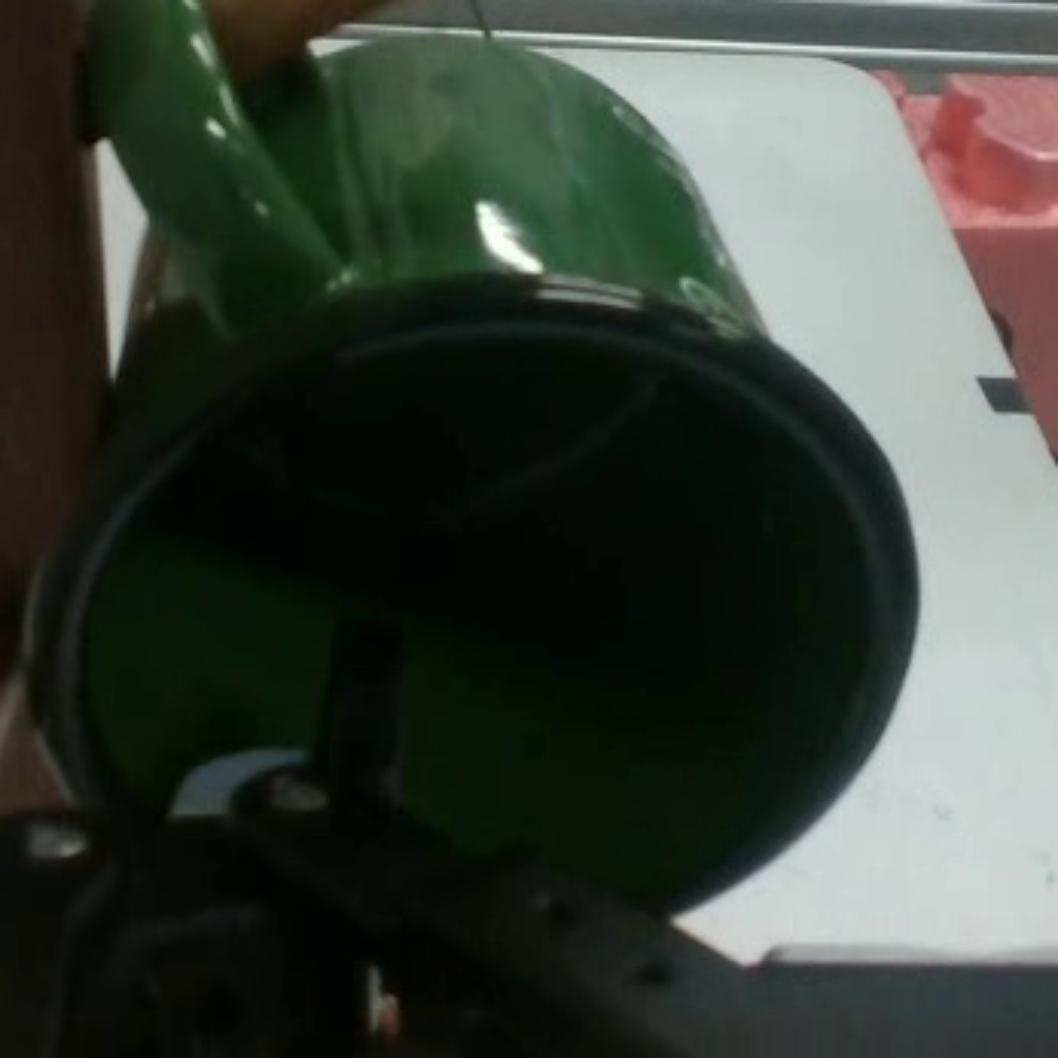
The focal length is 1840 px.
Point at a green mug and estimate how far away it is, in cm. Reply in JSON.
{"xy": [455, 385], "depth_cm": 24.8}
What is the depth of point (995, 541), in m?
0.540
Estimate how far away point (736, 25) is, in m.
0.907
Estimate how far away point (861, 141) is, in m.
0.714
